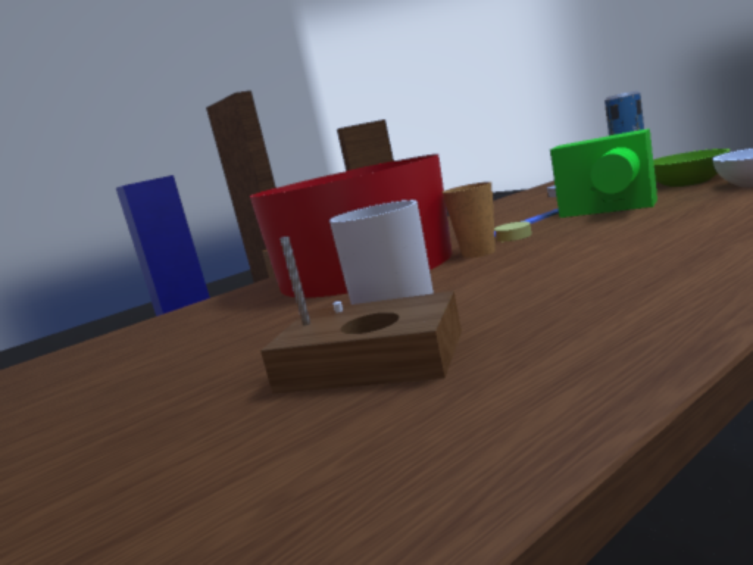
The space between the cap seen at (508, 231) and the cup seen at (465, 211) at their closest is 3.0 cm.
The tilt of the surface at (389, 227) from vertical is 1 degree.
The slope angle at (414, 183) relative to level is 87 degrees.
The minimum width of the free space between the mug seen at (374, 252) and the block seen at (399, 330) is 3.3 cm.
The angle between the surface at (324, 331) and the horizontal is 0 degrees.
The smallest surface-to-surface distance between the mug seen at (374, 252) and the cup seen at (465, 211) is 10.3 cm.
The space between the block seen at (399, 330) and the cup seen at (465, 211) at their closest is 22.4 cm.
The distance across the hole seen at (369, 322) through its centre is 4.0 cm.
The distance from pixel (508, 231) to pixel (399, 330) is 36.3 cm.
